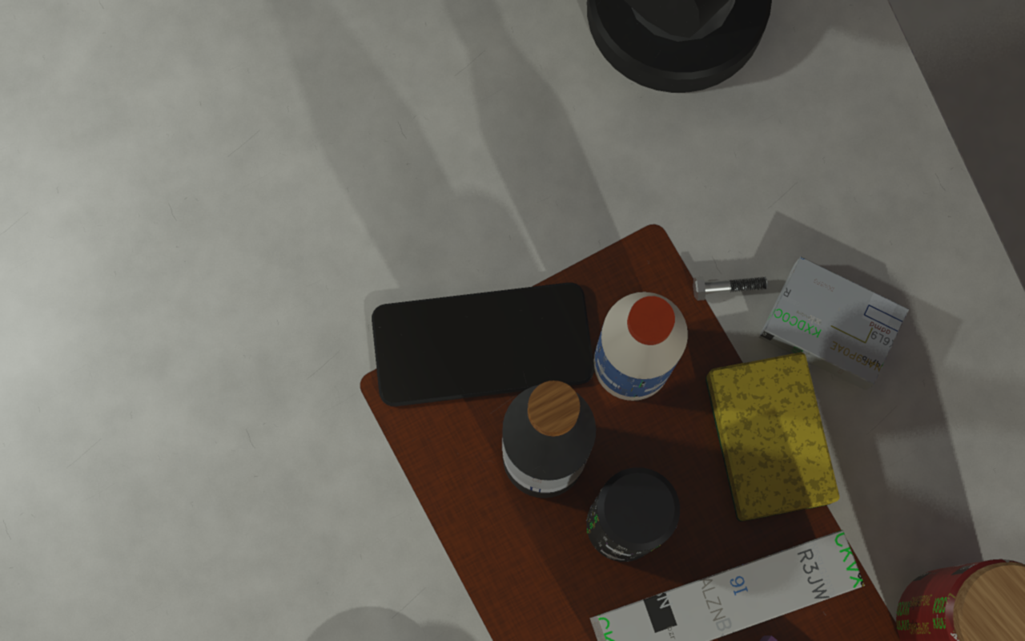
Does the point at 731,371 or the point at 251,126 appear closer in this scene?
the point at 731,371

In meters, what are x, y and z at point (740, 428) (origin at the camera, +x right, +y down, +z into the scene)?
(0.164, 0.077, 1.039)

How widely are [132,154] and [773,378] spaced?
51.4 centimetres

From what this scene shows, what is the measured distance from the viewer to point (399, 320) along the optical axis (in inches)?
42.27

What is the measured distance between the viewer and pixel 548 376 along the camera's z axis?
106.5 cm

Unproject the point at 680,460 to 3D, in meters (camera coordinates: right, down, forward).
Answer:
(0.123, 0.103, 1.060)

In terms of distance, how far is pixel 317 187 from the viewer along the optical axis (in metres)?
1.105

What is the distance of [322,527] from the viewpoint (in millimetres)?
1048

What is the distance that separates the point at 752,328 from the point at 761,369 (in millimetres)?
46

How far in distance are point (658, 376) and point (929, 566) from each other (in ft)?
0.826

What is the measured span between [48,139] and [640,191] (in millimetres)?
457

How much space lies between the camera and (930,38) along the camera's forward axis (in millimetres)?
2128

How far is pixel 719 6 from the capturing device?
38.65 inches

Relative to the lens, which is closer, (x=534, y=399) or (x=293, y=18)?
(x=534, y=399)

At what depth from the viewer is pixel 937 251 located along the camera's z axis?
109.6 cm

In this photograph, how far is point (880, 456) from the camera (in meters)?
1.062

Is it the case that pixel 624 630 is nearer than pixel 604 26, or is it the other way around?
pixel 624 630
